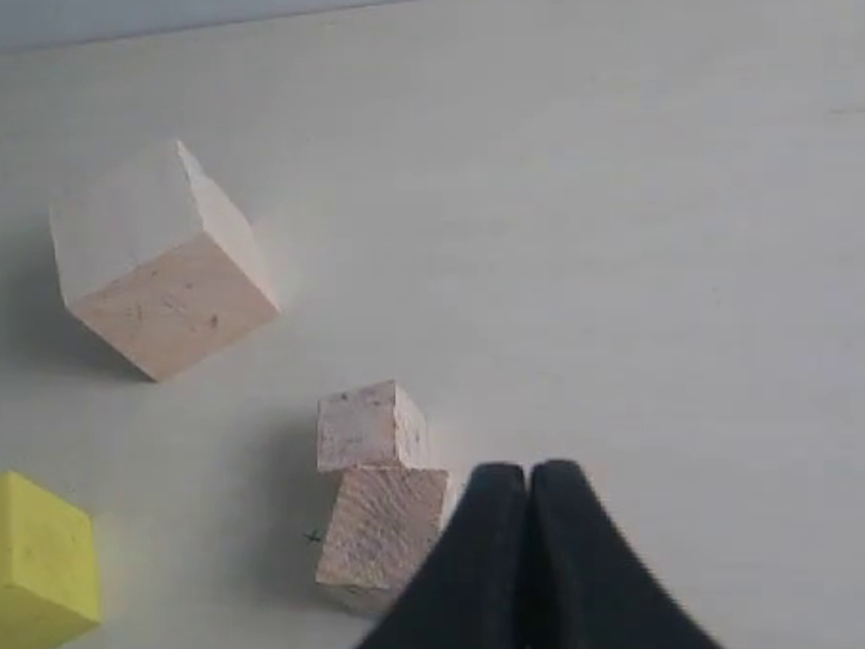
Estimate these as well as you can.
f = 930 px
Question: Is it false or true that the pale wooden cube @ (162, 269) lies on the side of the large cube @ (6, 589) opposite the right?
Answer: False.

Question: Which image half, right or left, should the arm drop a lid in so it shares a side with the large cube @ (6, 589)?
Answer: Left.

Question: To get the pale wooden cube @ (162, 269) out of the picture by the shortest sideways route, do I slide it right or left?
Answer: Left.

